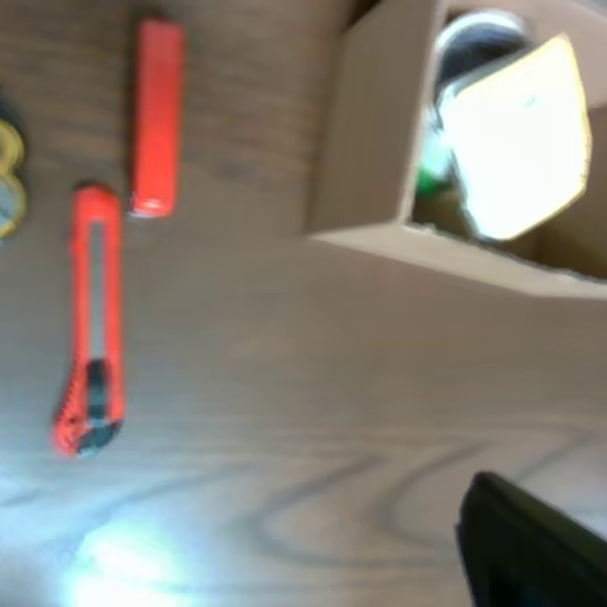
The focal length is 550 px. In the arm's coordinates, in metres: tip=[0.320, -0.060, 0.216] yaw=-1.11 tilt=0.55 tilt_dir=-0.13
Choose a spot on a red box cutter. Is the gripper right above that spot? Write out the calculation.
Red box cutter: pixel (93, 407)
Going straight down, the gripper lands at: (92, 361)
Offset right in the image ≈ 0.001 m
Offset up in the image ≈ -0.026 m
Image right, in the arm's axes = (cos(yaw), sin(yaw)) = (cos(-1.11), sin(-1.11)) = (0.445, -0.896)
Image up, in the arm's axes = (-sin(yaw), cos(yaw)) = (0.896, 0.445)
Move = offset right × image right + offset up × image up = 0.001 × (0.445, -0.896) + (-0.026) × (0.896, 0.445) = (-0.023, -0.012) m
New position = tip + move = (0.320, -0.060) + (-0.023, -0.012) = (0.297, -0.072) m
Length of the move = √((-0.023)² + (-0.012)²) = 0.026 m
Lined up (within 0.02 m)? 0.026 ≥ 0.02, so no
